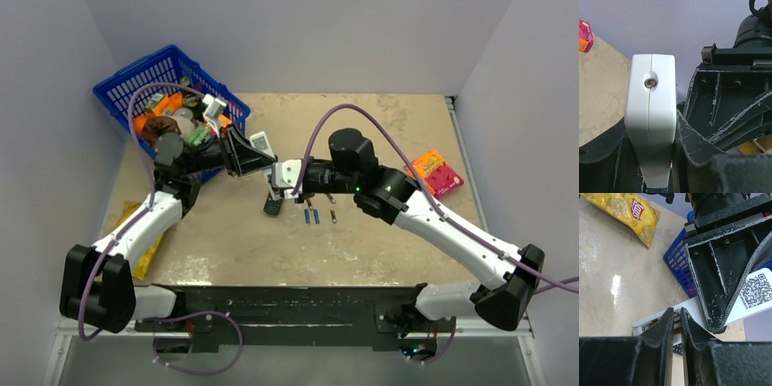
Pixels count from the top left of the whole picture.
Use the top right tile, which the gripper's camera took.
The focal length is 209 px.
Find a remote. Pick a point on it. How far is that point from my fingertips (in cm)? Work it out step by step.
Where the fingertips would meet: pixel (656, 111), depth ~ 14.8 cm
Remote: pixel (651, 106), depth ~ 7.7 cm
Forward = object depth - fingertip depth = 7.7 - 14.8 = -7.1 cm
Right of the fingertips ~ 0.2 cm
Down from the fingertips ~ -1.3 cm
Straight-line distance = sqrt(forward**2 + right**2 + down**2) = sqrt((-7.1)**2 + 0.2**2 + (-1.3)**2) = 7.2 cm
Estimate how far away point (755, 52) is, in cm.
17.8
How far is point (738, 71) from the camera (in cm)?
16.7
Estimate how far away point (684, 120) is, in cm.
11.6
